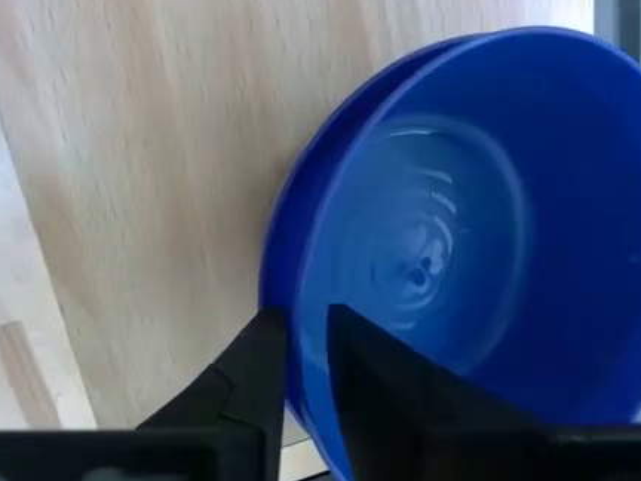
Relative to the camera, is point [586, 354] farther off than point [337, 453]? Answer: yes
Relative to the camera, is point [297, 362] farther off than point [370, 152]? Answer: no
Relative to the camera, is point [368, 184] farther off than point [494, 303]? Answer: no
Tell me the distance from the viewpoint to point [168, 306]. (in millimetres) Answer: 153 mm
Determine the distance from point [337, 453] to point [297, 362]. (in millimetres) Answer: 33 mm
